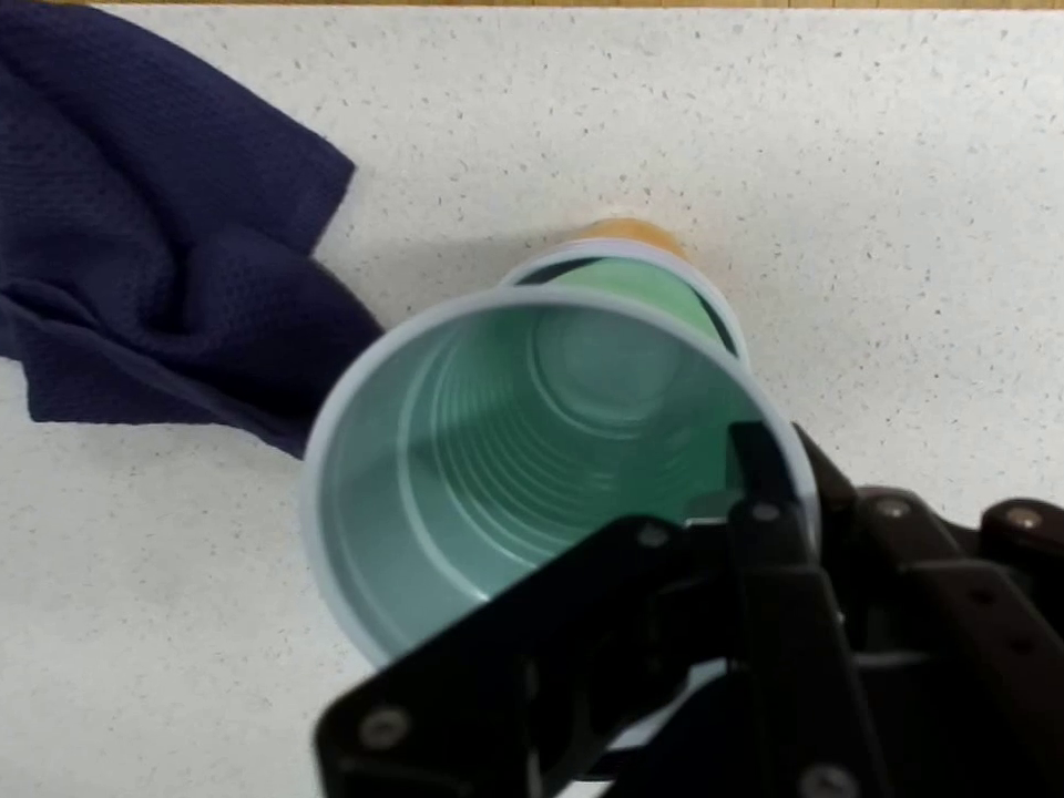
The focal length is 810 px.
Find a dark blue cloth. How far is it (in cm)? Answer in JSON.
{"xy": [144, 190], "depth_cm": 37.2}
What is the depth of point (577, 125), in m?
0.356
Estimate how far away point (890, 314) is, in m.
0.382
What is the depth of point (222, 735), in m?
0.518
